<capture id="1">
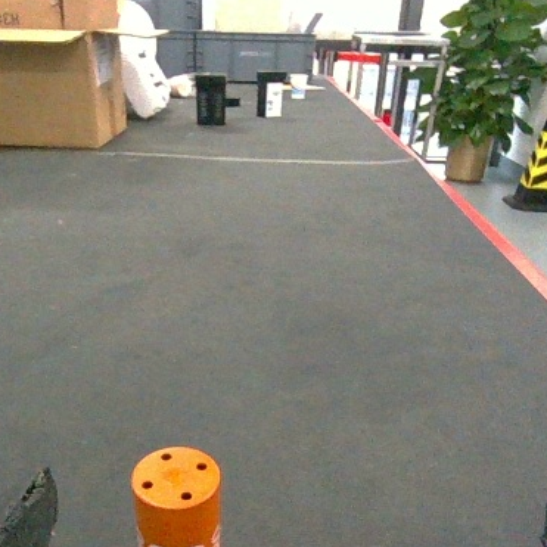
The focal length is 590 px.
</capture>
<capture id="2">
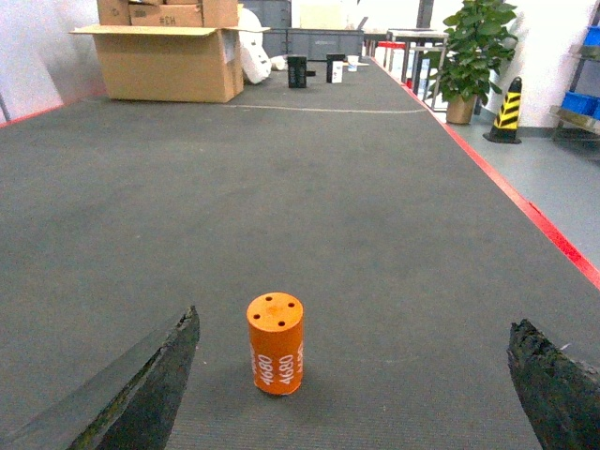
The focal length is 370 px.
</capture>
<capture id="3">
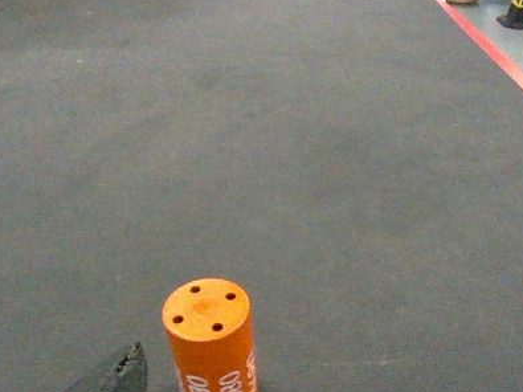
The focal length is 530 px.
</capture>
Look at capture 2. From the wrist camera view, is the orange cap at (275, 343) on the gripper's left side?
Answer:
Yes.
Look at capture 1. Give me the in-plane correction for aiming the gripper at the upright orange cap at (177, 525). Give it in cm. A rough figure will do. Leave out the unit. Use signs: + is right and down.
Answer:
-4, 15
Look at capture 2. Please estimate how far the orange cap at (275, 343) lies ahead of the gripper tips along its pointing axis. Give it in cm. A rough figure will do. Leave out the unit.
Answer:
13
